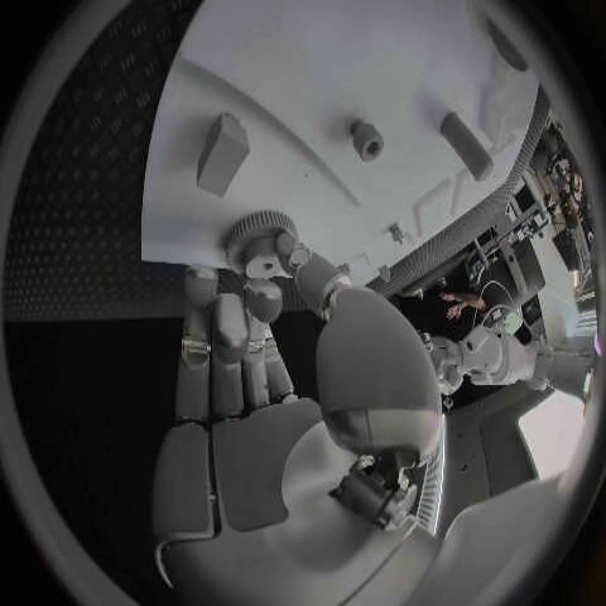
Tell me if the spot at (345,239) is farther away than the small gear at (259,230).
yes

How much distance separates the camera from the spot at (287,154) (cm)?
8.1 centimetres

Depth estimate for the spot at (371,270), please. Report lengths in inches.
12.3 inches

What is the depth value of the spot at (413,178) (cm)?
11.4 centimetres

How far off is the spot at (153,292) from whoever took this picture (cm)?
13.6 centimetres

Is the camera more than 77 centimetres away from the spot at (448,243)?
no

